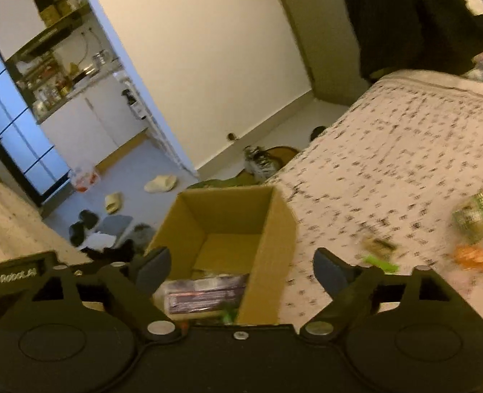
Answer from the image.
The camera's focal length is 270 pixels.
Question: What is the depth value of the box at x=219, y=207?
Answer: The box at x=219, y=207 sits about 38.0 centimetres away.

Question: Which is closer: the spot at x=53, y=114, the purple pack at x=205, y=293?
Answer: The purple pack at x=205, y=293 is in front.

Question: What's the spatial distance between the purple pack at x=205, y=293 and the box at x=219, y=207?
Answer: Around 13.6 centimetres, point to point.

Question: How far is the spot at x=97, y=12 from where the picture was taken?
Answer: About 96.9 centimetres from the camera.

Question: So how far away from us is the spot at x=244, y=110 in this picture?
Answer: I'd estimate 146.3 centimetres.

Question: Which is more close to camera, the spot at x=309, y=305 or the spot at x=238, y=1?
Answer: The spot at x=309, y=305, by the look of it.

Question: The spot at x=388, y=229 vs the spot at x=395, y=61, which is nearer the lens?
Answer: The spot at x=388, y=229 sits closer.

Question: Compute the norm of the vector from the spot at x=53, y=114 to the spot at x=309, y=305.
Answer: It's about 251.4 centimetres.

